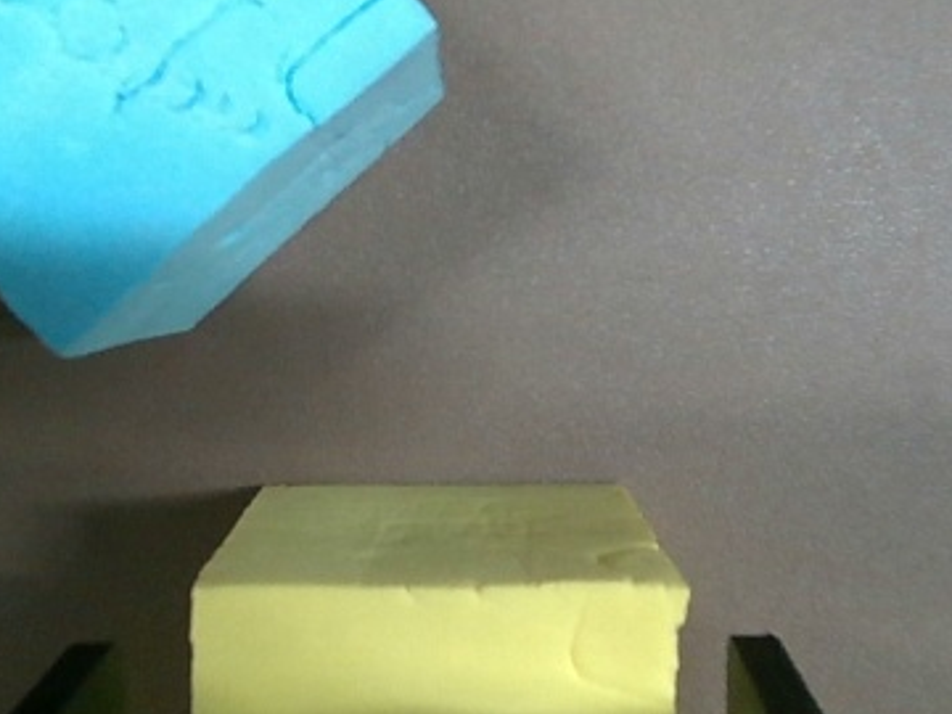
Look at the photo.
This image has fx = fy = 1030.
(1) After a horizontal mirror of the image, is the yellow block at (429,662) found to the left or right of the light blue block at (93,11)?
Solution: left
(2) Suppose the wrist-camera picture is spun 180 degrees. Of the light blue block at (93,11) or the yellow block at (429,662), which ends up closer to the image's bottom?
Solution: the light blue block
(3) If a gripper meant to grasp the rightmost of the light blue block at (93,11) or the yellow block at (429,662) in the image slipped onto the other one, which did it end up grasping?
Solution: the light blue block
